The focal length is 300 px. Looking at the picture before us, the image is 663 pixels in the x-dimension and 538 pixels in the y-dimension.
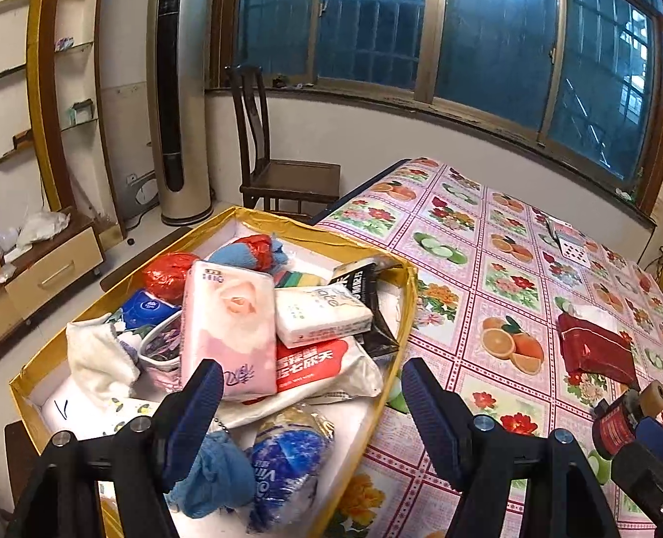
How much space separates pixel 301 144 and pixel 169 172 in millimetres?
835

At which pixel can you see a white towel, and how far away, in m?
(97, 359), 0.147 m

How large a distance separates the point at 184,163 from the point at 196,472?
188.7cm

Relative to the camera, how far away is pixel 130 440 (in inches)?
2.26

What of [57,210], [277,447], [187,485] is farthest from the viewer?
[57,210]

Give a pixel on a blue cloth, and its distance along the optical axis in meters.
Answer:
[214,476], 0.113 meters

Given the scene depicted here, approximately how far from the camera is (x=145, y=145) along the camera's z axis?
1.670 m

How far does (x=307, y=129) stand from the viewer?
1560mm

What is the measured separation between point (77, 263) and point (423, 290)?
62.83 inches

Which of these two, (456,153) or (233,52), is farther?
(233,52)

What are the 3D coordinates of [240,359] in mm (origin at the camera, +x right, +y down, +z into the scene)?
(-49, 49, 154)

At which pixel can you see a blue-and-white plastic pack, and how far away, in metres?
(288, 461), 0.139 metres

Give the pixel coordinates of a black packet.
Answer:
[371,300]

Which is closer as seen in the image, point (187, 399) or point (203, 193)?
point (187, 399)

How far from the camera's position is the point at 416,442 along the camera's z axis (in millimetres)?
193

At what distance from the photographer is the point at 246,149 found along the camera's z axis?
43.31 inches

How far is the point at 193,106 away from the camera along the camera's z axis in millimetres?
1481

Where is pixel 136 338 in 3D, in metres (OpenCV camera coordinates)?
(-0.149, 0.052, 0.191)

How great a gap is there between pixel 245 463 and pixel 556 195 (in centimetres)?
156.6

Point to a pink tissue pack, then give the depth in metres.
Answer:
(229, 329), 0.158 metres

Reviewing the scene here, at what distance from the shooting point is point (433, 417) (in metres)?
0.080

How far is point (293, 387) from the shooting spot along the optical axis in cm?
17.2

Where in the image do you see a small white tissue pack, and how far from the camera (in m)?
[322,317], 0.188 m
